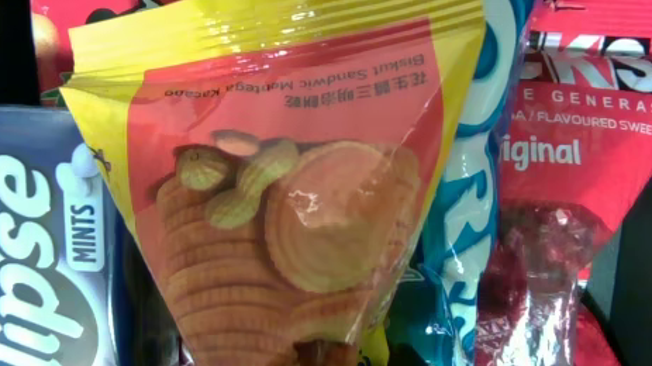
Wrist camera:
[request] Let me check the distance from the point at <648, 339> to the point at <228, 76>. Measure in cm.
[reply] 16.5 centimetres
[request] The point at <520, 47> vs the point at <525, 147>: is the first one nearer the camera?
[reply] Yes
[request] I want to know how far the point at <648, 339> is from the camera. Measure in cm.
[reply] 15.1 centimetres
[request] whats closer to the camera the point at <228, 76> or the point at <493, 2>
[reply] The point at <228, 76>
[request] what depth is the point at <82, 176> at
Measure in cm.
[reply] 7.6 centimetres
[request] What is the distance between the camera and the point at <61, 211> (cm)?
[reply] 7.7 centimetres
